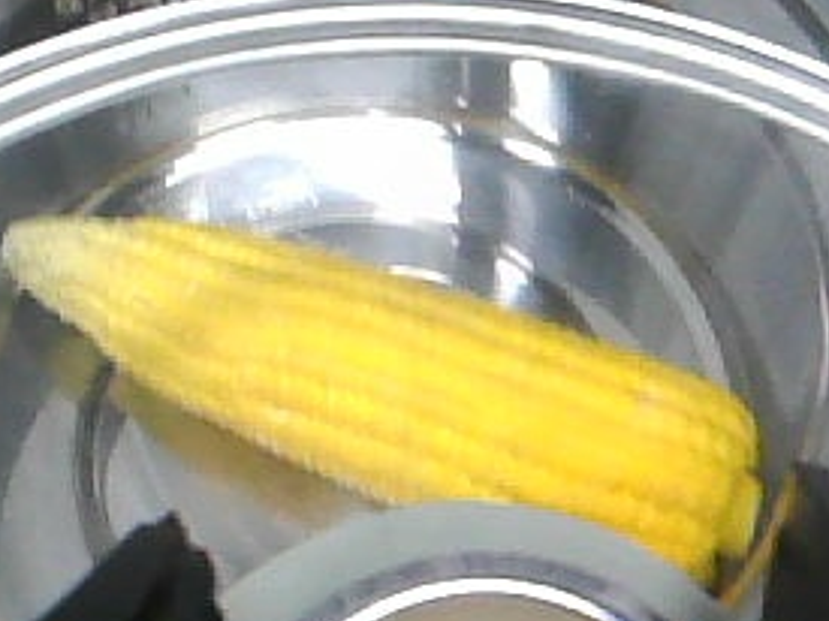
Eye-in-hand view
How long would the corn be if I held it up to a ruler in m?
about 0.159 m
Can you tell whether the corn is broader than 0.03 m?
yep
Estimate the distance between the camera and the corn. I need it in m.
about 0.285 m
